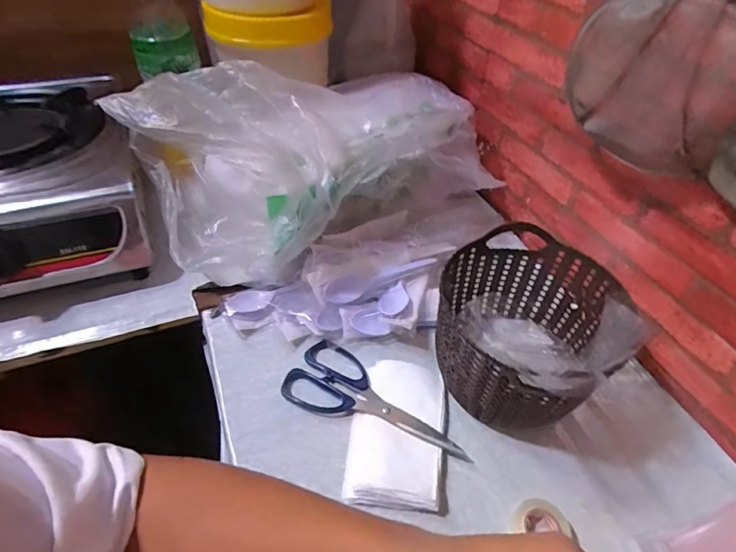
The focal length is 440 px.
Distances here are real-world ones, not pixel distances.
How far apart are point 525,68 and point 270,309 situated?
401 mm

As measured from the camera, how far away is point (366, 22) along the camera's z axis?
24.43 inches

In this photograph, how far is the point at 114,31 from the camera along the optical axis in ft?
1.585

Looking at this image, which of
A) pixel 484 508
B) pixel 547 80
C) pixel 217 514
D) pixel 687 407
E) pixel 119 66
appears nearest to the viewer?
pixel 217 514

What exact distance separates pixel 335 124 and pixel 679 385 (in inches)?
17.35

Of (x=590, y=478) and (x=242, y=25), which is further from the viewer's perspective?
(x=242, y=25)

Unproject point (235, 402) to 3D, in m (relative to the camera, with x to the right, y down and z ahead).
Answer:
(-0.127, 0.122, 0.422)

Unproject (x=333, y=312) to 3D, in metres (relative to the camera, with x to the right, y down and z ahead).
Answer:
(-0.037, 0.039, 0.471)

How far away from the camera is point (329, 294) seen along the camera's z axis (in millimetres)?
465

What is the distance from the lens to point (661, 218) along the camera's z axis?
0.417m

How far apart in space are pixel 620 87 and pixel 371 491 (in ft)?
1.233

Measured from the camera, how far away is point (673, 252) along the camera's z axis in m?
0.417

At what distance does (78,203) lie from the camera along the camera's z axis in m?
0.439

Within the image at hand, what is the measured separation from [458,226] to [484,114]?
0.548ft

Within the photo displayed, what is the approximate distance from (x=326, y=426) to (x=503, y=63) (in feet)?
1.535

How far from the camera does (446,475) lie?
0.391 meters

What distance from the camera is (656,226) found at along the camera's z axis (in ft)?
1.389

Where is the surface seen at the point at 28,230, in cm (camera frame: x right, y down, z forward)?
(-32.6, -4.4, 42.2)

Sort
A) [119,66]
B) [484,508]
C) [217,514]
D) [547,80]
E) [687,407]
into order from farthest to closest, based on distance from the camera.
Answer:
[119,66], [547,80], [687,407], [484,508], [217,514]

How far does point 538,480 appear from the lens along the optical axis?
0.387 m

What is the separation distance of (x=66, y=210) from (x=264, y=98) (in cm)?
22.6

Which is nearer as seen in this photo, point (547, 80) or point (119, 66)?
point (547, 80)

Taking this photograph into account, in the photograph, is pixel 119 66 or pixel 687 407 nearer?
pixel 687 407
